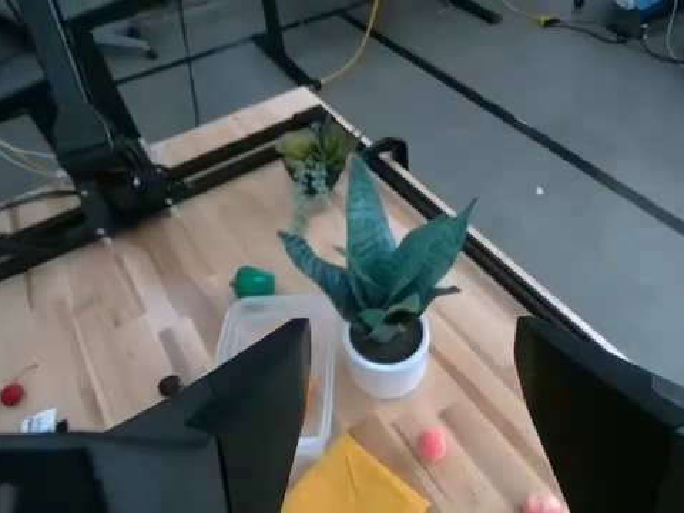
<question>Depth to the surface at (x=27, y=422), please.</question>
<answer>21.5 inches</answer>
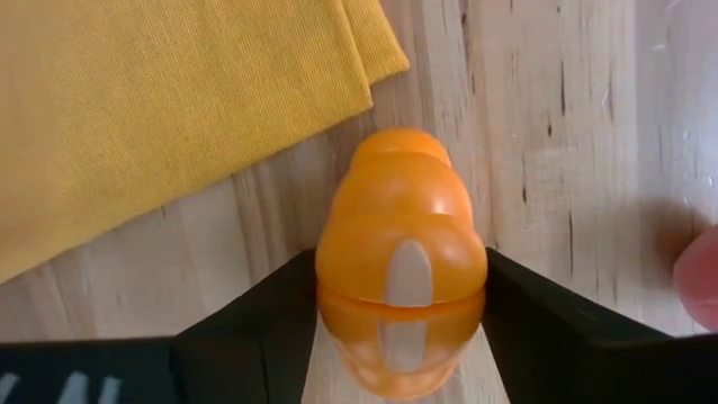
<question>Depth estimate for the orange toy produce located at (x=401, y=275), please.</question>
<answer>3.1 inches</answer>
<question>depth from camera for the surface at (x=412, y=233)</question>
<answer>3.1 inches</answer>
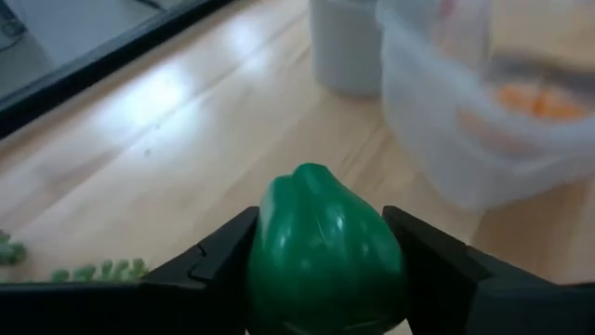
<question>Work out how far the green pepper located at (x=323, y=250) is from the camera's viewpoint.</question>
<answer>2.8 inches</answer>
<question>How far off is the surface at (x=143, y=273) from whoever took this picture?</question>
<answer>6.4 inches</answer>
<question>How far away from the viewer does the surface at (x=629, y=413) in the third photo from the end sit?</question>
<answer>2.5 inches</answer>
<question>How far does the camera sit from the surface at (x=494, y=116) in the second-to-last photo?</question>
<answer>4.0 inches</answer>
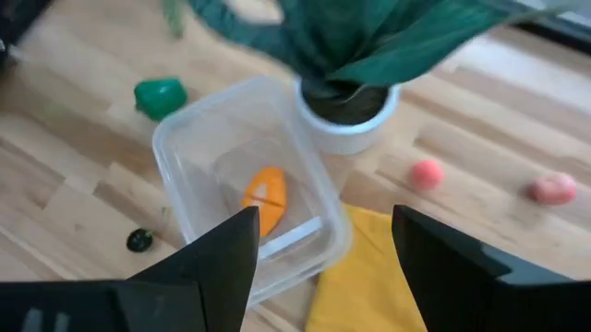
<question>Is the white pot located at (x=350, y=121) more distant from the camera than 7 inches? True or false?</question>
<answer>true</answer>
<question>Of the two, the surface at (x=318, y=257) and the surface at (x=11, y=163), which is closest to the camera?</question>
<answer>the surface at (x=318, y=257)</answer>
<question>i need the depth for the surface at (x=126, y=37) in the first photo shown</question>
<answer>119.8 inches</answer>
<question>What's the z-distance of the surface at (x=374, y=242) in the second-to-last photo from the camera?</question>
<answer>2.9 inches</answer>
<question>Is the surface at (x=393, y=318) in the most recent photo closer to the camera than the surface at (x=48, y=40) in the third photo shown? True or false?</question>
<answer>true</answer>
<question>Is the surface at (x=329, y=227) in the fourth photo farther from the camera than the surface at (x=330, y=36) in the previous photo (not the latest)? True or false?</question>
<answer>true</answer>
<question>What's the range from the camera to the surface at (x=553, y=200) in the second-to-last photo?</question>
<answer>7.0 inches</answer>
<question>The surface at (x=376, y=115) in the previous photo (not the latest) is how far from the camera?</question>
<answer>9.1 inches</answer>
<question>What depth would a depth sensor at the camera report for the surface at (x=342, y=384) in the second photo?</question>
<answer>4.7 inches</answer>
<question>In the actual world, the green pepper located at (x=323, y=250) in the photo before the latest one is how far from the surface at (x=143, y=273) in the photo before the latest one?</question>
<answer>5.3 inches</answer>
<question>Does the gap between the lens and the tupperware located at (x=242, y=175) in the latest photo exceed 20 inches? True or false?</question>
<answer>false</answer>
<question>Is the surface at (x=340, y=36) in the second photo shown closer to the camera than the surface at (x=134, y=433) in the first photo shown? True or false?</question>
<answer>false</answer>
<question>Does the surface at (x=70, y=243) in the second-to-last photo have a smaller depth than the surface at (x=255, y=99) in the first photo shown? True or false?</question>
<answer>true</answer>
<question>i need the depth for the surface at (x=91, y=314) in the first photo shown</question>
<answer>25.3 inches</answer>
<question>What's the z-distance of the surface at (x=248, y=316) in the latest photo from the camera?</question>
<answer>11.7 inches</answer>
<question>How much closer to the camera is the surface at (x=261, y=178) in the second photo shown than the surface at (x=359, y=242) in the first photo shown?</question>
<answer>13.5 inches</answer>
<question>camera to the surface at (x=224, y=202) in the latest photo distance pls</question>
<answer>12.8 inches</answer>
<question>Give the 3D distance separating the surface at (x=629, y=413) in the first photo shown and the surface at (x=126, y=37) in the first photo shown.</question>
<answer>141.4 inches</answer>
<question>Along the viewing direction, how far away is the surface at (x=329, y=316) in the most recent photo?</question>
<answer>11.1 inches</answer>
